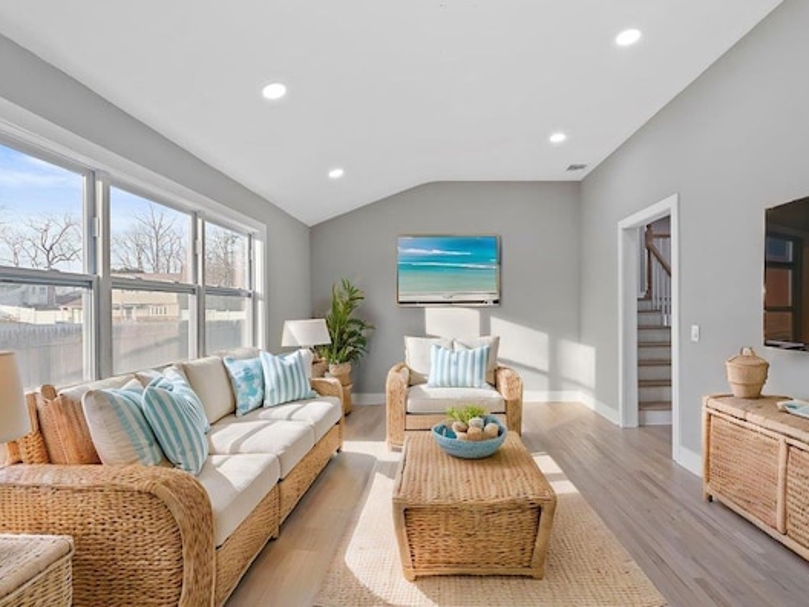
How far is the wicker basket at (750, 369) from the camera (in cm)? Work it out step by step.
Edges: (747, 346), (747, 398)
Real size ≈ 29.7 cm
Size in the image = 398 − 346 = 52 px
Focal length ≈ 530 px
Depth = focal length × real size ÷ size in the image = 530 × 29.7 ÷ 52 = 302.7 cm
